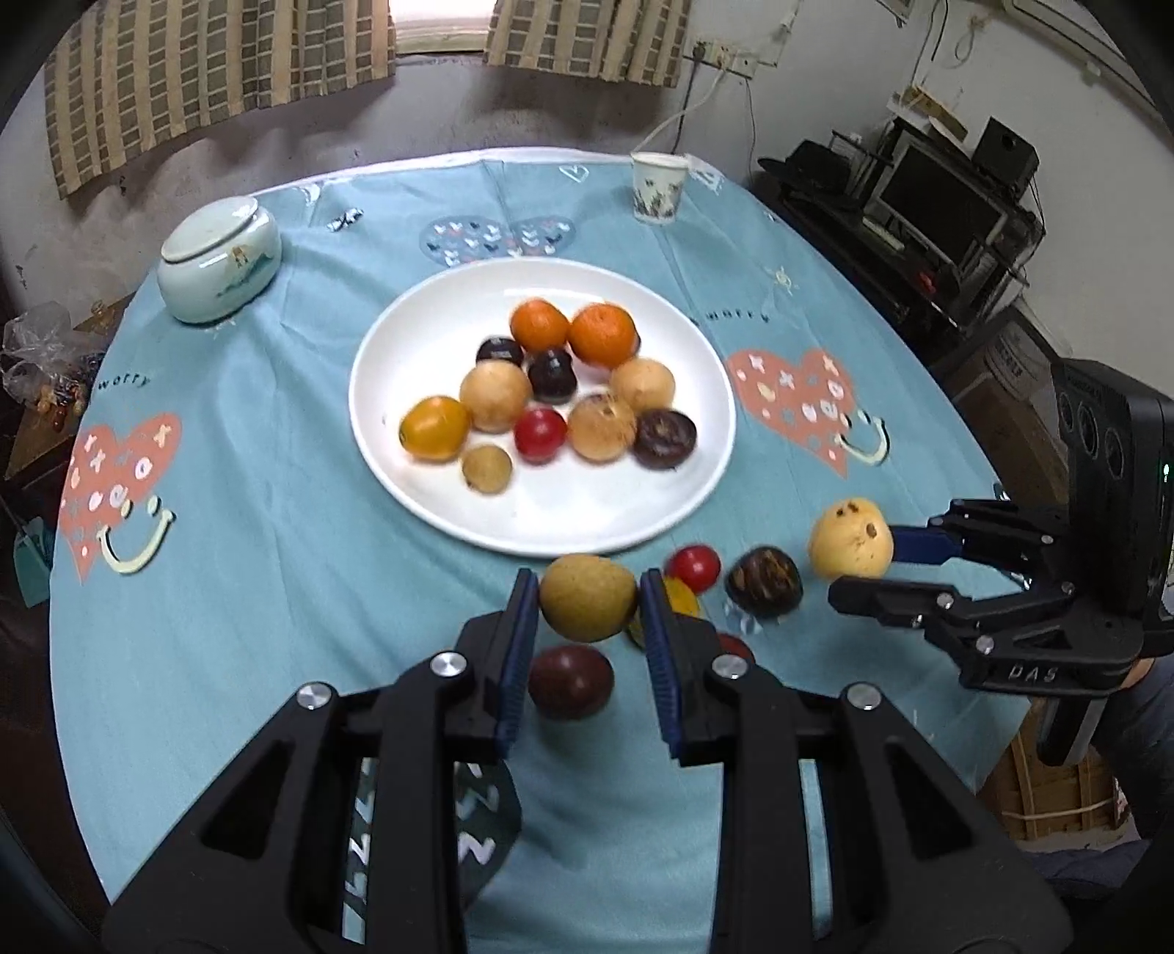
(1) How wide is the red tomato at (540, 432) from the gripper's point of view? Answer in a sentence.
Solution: The real-world width of the red tomato at (540, 432) is close to 28mm.
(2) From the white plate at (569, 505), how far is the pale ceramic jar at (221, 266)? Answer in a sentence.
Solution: The distance separating the white plate at (569, 505) and the pale ceramic jar at (221, 266) is roughly 356mm.
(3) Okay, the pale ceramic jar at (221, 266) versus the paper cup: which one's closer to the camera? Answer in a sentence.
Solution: Of the paper cup and the pale ceramic jar at (221, 266), the one nearer the lens is the pale ceramic jar.
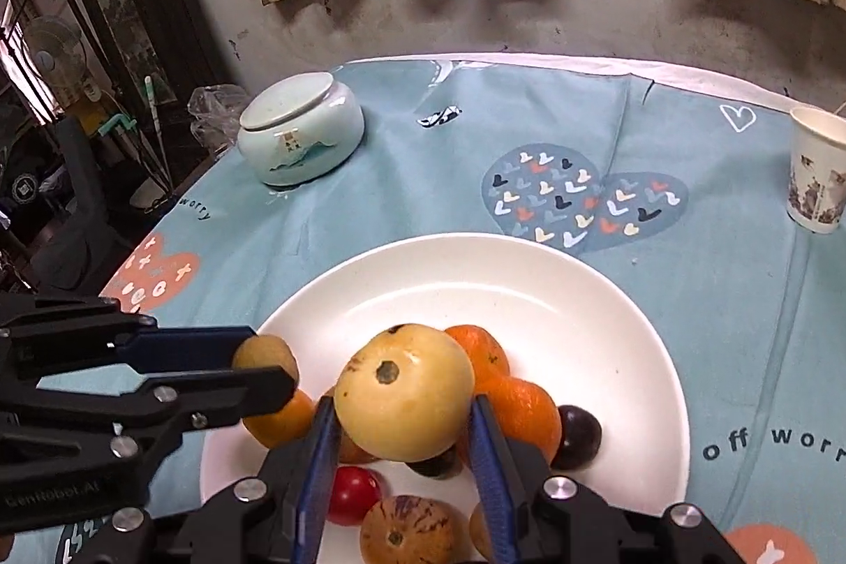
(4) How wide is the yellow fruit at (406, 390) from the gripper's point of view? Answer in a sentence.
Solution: The real-world width of the yellow fruit at (406, 390) is close to 34mm.
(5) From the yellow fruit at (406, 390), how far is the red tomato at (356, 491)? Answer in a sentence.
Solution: The distance separating the yellow fruit at (406, 390) and the red tomato at (356, 491) is roughly 111mm.
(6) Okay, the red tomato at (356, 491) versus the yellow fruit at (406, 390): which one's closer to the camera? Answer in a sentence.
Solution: Of the yellow fruit at (406, 390) and the red tomato at (356, 491), the one nearer the lens is the yellow fruit.
